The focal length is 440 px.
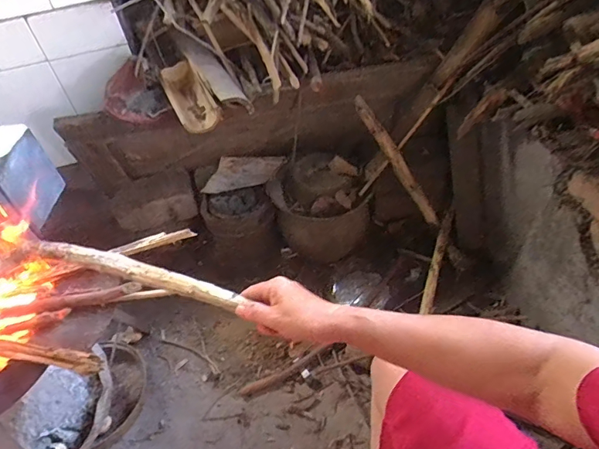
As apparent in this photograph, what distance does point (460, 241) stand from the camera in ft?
4.257

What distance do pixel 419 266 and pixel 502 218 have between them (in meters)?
0.252

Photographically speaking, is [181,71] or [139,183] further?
[139,183]

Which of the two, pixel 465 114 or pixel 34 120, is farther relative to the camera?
pixel 34 120

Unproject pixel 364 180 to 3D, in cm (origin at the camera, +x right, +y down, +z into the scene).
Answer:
(17.0, -11.6, 116.7)

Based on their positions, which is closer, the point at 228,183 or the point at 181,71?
the point at 181,71

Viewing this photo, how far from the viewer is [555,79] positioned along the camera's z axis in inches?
34.00

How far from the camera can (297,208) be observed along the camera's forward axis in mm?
1122

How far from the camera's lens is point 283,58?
0.980 meters

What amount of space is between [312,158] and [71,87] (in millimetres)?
664

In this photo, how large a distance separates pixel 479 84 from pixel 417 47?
20.8 cm

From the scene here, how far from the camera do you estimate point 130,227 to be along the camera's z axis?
1.287m

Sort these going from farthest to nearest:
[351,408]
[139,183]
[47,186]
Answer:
[139,183] → [351,408] → [47,186]

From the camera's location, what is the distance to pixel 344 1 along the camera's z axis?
1.047m

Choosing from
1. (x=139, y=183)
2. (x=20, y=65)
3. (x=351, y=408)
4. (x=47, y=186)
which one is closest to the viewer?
(x=47, y=186)

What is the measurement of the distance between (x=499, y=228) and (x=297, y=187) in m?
0.539

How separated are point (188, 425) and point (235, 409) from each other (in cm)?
11.1

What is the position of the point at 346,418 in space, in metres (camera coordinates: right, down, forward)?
(0.107, 0.440, 0.997)

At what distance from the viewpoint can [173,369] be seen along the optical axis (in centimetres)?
113.0

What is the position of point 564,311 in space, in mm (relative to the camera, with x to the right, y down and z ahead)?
(578, 191, 970)

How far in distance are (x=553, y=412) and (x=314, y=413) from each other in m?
0.701

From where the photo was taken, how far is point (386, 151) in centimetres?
107.5

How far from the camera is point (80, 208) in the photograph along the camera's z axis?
1.361 meters
